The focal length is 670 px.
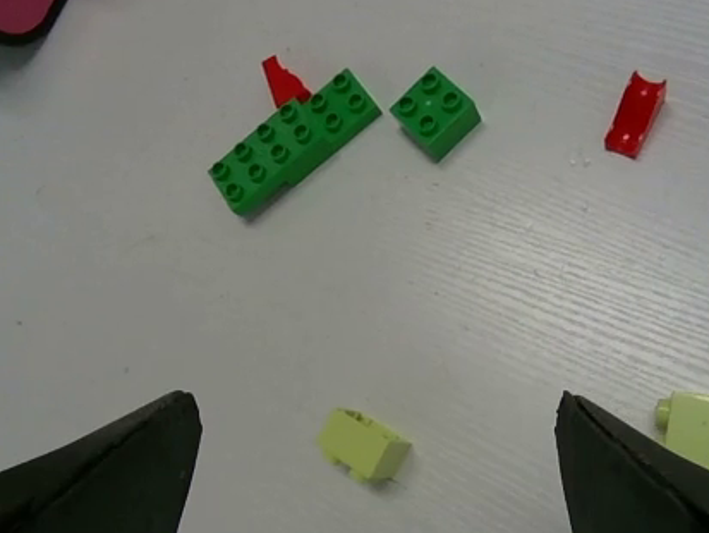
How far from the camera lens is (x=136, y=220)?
42.0cm

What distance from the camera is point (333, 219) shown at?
36.8 centimetres

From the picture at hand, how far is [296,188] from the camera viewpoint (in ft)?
1.253

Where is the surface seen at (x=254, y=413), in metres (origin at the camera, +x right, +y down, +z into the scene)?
(-0.052, 0.078, 0.354)

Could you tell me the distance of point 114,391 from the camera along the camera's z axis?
0.392 metres

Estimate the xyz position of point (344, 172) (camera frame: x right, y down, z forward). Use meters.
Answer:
(-0.005, -0.050, 0.373)

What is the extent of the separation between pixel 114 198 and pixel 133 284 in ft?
0.196

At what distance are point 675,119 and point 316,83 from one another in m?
0.194

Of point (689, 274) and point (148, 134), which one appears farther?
point (148, 134)

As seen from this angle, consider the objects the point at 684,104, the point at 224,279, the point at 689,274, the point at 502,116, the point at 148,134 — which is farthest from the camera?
the point at 148,134

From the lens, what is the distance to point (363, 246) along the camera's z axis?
35.6cm

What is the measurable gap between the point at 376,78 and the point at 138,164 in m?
0.158

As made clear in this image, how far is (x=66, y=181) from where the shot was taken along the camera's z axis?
0.451m

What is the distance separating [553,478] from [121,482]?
22.6cm

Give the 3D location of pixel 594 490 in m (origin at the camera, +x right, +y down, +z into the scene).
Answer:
(0.044, 0.041, 0.116)

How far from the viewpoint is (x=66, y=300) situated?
0.424 m

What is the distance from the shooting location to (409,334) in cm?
33.3

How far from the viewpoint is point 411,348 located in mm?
331

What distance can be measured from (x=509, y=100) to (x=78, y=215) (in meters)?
0.273

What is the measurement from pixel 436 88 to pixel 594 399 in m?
0.169

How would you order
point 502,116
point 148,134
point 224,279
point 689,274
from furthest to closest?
1. point 148,134
2. point 224,279
3. point 502,116
4. point 689,274

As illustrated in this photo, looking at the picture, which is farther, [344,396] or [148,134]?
[148,134]

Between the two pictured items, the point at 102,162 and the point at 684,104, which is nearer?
the point at 684,104
